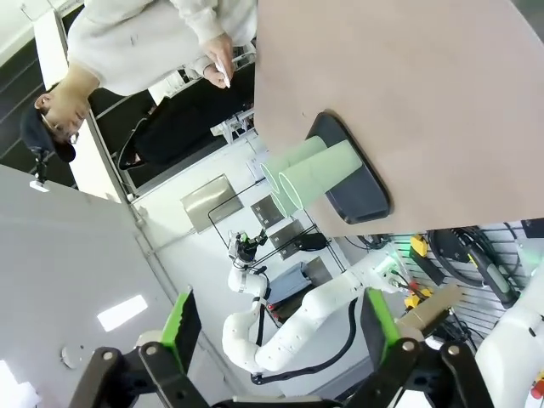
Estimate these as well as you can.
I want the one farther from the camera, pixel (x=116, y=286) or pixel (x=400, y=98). Looks like pixel (x=116, y=286).
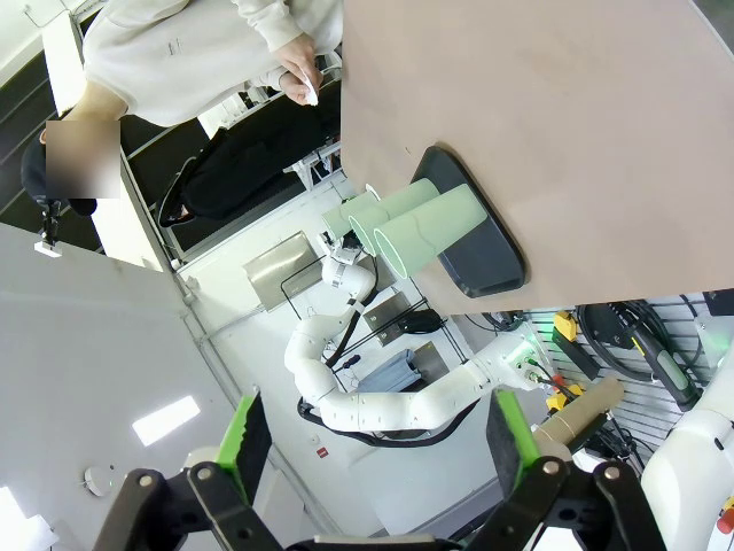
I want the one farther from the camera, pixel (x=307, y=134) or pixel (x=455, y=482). Looks like pixel (x=455, y=482).
